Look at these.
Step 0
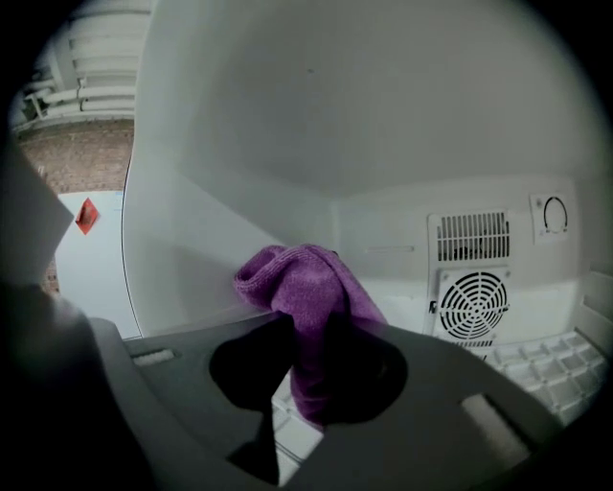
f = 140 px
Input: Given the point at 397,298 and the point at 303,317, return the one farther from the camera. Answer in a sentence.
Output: The farther one is the point at 397,298.
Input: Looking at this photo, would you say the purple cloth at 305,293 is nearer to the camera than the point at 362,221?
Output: yes
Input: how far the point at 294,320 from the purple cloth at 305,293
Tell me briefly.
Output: 1.9 cm or so.
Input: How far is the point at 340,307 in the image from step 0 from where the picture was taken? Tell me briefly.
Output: Looks like 9.0 cm.
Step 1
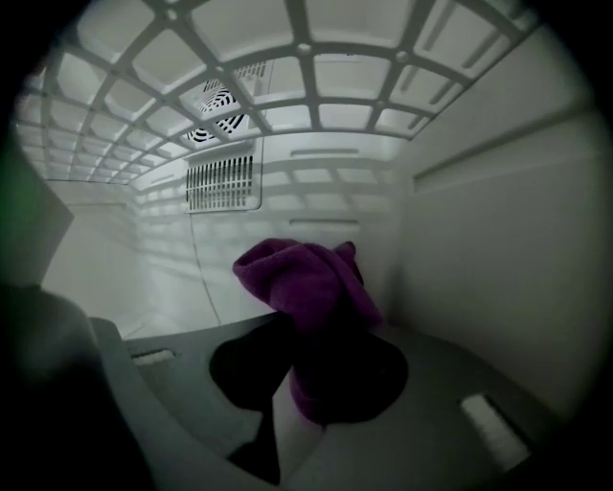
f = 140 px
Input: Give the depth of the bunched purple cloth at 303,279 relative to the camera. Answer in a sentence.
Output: Its depth is about 8.9 cm.
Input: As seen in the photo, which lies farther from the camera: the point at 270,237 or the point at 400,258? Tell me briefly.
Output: Probably the point at 270,237.
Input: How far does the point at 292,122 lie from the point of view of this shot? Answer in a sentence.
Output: It's roughly 10.7 cm from the lens.
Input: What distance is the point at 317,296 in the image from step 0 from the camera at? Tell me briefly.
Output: Roughly 8.6 cm.
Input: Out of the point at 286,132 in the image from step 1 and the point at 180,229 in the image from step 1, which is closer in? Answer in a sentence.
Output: It's the point at 286,132 in the image from step 1.
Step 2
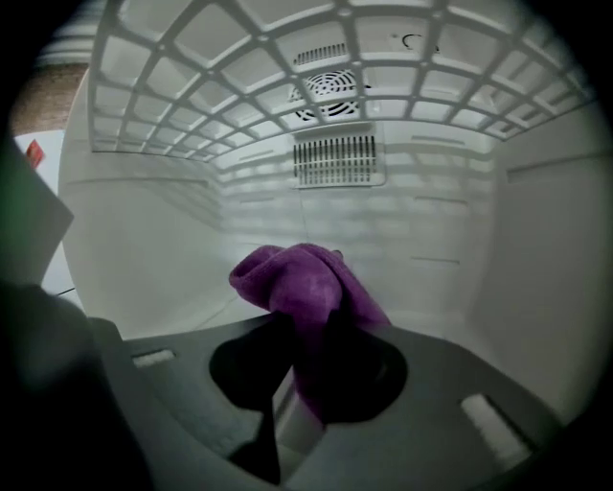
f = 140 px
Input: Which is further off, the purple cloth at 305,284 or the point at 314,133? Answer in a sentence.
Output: I think the point at 314,133.
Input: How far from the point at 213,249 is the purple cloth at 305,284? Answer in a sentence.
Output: It's about 18.0 cm.
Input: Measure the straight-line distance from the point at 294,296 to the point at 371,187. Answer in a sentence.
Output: I'd say 11.8 cm.
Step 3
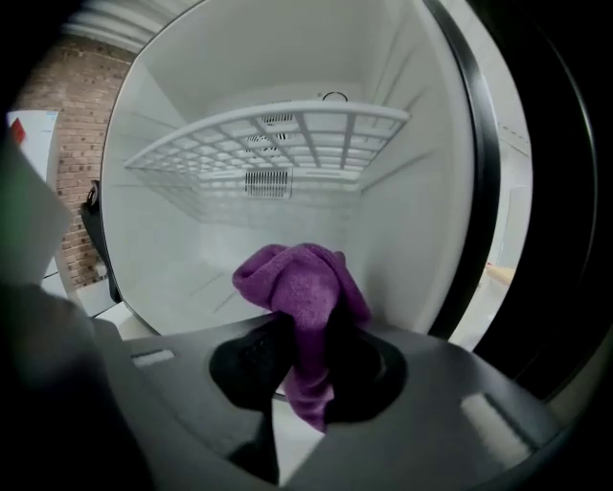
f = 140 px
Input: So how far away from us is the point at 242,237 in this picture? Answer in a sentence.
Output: The camera is 28.9 cm from the point at 242,237.
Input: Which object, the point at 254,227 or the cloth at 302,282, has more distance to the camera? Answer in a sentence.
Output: I think the point at 254,227.
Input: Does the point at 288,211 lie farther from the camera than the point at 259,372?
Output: yes
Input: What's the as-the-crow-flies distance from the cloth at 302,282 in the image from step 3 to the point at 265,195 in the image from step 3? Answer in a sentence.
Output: My estimate is 22.4 cm.
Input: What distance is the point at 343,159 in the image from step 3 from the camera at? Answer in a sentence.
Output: It's roughly 16.6 cm from the lens.
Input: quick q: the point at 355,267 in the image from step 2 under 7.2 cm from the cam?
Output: no
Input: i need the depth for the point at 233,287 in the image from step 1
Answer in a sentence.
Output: I'd estimate 13.6 cm.
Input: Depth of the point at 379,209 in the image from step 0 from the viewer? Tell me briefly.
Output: Roughly 15.3 cm.
